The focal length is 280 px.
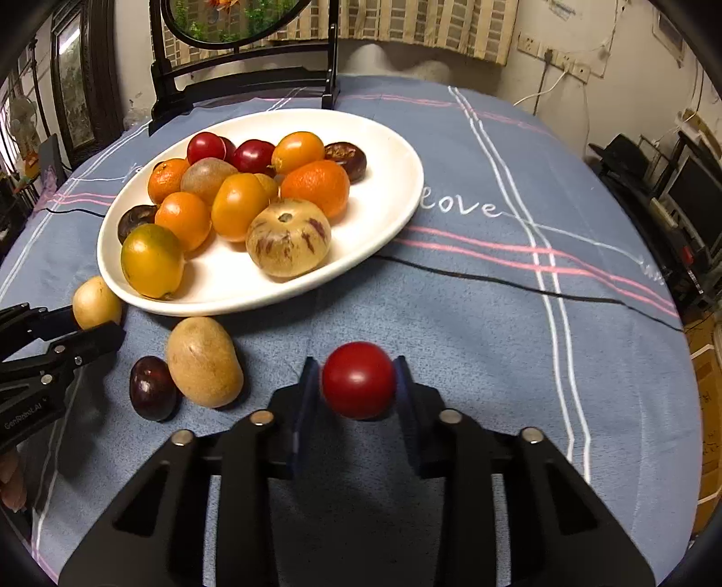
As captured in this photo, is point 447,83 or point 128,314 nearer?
point 128,314

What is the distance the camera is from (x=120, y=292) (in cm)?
10.8

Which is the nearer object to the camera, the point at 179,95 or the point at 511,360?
the point at 511,360

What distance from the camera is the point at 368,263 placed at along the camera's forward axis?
16.3 cm

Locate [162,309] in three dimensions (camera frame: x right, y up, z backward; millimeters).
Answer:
(-90, -6, -105)

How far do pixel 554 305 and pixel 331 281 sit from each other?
14.2 centimetres

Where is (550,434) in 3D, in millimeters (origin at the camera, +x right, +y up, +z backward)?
(99, -72, -104)

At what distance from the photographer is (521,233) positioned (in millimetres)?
178

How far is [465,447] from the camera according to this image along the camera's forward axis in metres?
0.063

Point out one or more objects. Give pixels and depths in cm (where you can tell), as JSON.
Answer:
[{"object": "plate", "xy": [388, 216]}, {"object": "tan oval fruit", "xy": [203, 361], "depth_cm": 9.5}, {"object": "small red fruit", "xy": [358, 379], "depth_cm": 10.2}, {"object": "thin black cable", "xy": [496, 280]}, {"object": "dark purple fruit", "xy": [152, 387], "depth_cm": 9.4}]

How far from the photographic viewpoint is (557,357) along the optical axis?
0.128m

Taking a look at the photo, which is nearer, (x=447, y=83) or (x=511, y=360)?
(x=511, y=360)

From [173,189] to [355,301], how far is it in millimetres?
163

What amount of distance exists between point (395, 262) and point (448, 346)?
60 mm

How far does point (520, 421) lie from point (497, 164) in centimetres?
25.0

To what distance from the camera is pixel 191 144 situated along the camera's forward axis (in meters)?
0.159

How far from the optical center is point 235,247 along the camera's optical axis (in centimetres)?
16.5

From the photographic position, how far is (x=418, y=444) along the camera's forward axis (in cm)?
7.0
